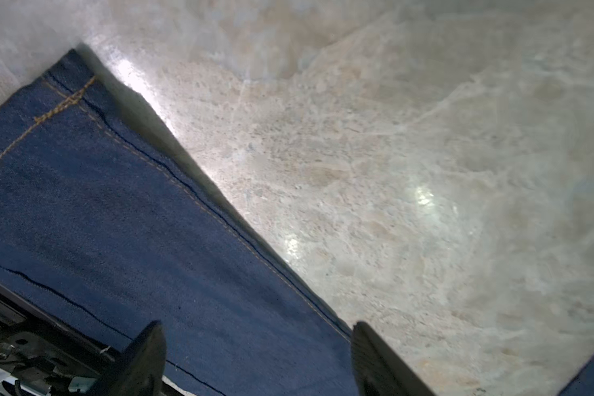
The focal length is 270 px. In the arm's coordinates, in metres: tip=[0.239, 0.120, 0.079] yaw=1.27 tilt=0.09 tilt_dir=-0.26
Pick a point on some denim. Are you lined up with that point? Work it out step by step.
Denim: pixel (59, 204)
Spot straight below the gripper: (258, 199)
Error right in the picture ≈ -0.115 m
Error up in the picture ≈ -0.002 m
Picture right, in the arm's axes = (cos(yaw), sin(yaw)) = (cos(1.27), sin(1.27)) = (0.296, 0.955)
Picture up, in the arm's axes = (-sin(yaw), cos(yaw)) = (-0.955, 0.296)
Move = error right × picture right + error up × picture up = -0.115 × (0.296, 0.955) + (-0.002) × (-0.955, 0.296) = (-0.032, -0.110) m
Target = tip + move = (0.239, 0.120) + (-0.032, -0.110) = (0.207, 0.010) m
Distance to move = √((-0.032)² + (-0.110)²) = 0.115 m
Lined up (within 0.02 m)? 0.115 ≥ 0.02, so no
